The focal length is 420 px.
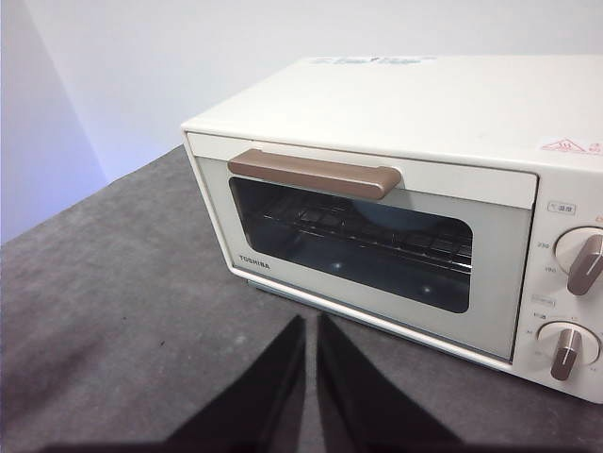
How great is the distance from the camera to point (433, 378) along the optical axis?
0.36 meters

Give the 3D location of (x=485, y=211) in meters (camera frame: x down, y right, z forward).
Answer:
(-0.008, 0.108, 0.260)

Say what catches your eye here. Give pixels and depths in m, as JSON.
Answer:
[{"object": "oven", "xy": [424, 170], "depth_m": 0.266}]

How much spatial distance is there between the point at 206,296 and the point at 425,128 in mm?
320

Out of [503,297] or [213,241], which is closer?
[503,297]

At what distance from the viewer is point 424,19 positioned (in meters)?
0.61

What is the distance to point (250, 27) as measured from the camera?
2.414 ft

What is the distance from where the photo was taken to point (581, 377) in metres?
0.28

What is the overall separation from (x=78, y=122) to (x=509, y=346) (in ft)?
3.14

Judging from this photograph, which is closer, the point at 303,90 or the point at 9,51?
the point at 303,90

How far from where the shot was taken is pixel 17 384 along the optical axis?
0.43 meters

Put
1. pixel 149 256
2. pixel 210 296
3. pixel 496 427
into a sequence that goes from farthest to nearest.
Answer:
1. pixel 149 256
2. pixel 210 296
3. pixel 496 427

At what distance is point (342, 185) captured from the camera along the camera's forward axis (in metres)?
0.28

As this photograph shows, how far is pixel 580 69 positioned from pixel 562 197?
168 millimetres

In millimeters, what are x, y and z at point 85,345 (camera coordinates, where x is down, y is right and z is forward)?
(129, -239, 457)

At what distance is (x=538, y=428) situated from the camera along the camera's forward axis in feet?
1.02

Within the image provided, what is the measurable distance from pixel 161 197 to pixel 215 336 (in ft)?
1.18

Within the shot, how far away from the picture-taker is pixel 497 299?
0.29 metres
